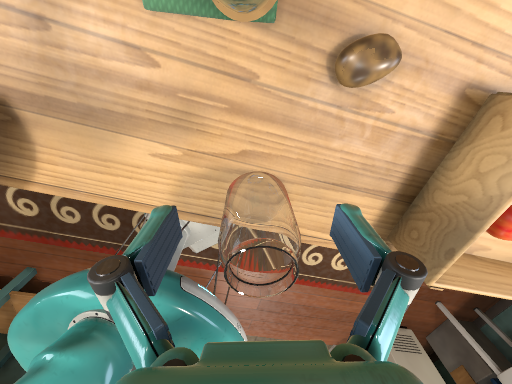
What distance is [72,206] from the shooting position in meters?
1.285

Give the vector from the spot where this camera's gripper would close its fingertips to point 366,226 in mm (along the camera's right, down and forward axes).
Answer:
(57, 0, -25)

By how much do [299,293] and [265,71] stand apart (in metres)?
1.805

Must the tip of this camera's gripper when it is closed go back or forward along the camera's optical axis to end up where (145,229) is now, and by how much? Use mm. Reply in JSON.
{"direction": "back", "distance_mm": 28}

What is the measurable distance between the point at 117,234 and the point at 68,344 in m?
1.233

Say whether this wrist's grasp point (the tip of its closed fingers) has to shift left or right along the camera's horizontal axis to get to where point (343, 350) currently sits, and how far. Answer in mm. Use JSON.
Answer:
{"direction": "right", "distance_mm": 24}

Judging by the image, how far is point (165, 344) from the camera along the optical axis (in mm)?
68

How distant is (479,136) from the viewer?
29.8 centimetres

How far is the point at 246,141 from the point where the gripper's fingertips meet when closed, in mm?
208

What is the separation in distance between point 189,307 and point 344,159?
0.409m

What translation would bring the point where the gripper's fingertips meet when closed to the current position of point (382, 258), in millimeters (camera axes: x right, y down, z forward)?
(58, 13, -38)

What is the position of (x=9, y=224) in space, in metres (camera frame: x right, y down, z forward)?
(-1.549, 0.204, 1.335)

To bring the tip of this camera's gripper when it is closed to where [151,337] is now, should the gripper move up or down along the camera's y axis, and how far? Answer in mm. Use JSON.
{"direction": "down", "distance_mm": 28}

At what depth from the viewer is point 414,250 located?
0.357m

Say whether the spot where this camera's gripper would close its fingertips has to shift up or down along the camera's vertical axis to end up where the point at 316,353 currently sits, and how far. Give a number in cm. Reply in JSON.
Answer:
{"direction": "down", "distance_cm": 2.2}

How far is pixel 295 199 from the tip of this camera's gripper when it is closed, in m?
0.246

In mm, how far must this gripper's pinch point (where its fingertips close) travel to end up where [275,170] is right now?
218

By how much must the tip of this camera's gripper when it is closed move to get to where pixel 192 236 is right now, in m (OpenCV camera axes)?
(-0.342, 0.222, 1.009)

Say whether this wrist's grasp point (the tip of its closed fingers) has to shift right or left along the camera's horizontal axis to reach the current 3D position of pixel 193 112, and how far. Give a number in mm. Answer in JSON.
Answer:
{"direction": "left", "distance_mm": 88}

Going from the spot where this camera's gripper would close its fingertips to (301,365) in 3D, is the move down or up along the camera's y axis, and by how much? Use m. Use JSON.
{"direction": "down", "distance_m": 0.022}
